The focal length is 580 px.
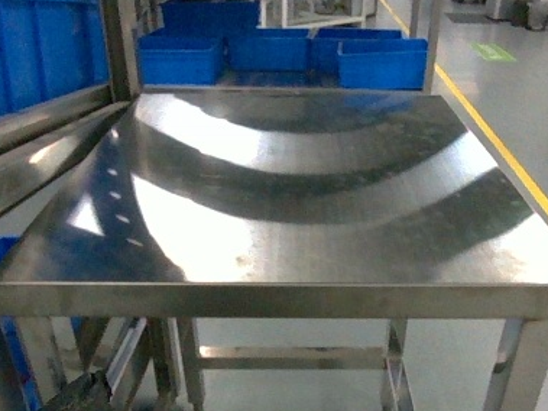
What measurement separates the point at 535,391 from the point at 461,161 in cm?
32.9

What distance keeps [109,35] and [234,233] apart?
0.565 m

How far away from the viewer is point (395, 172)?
2.446 ft

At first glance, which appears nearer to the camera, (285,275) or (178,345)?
(285,275)

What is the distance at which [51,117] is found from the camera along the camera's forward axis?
0.809 m

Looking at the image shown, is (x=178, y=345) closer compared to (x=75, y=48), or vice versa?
(x=75, y=48)

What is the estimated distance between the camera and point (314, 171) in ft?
2.481

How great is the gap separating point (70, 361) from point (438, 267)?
0.374m

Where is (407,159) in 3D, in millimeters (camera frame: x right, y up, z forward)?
(179, 60, 788)

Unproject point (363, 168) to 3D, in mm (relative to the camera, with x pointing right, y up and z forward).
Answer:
(116, 47, 759)

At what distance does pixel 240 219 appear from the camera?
63.4 centimetres

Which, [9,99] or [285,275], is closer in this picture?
[285,275]

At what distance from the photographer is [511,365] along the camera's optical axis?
0.552 m

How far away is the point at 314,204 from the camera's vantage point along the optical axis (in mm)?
663

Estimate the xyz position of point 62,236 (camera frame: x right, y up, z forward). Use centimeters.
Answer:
(-21.4, -3.2, 59.5)

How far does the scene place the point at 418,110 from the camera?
990mm

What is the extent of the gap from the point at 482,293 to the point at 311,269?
0.501 ft

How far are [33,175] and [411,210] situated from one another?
1.388 ft

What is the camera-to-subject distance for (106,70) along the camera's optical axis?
1.094 metres

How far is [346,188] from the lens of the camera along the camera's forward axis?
0.705 meters

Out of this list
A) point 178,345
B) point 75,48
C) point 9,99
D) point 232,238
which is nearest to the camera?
point 232,238

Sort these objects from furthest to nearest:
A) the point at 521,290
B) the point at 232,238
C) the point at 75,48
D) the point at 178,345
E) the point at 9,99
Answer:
the point at 178,345 → the point at 75,48 → the point at 9,99 → the point at 232,238 → the point at 521,290

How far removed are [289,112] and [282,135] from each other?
0.383 ft
